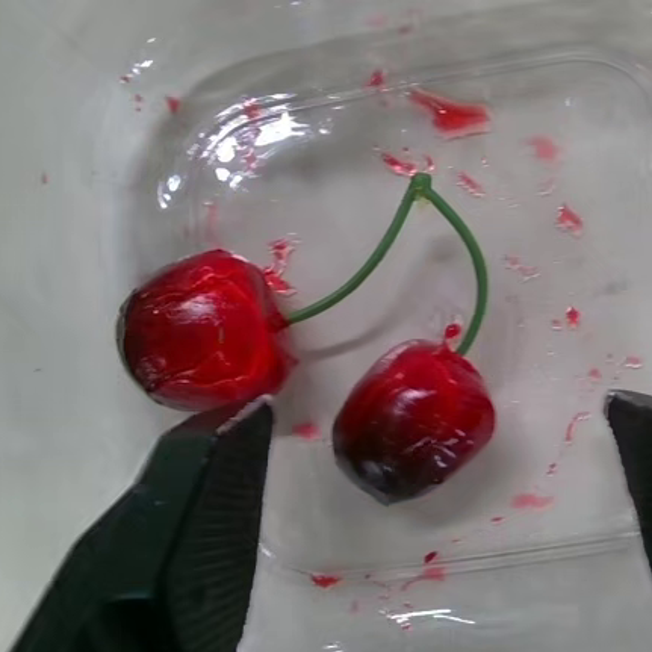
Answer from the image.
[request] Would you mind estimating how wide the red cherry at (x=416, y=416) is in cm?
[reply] 3.0
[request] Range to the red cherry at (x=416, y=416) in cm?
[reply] 9.9
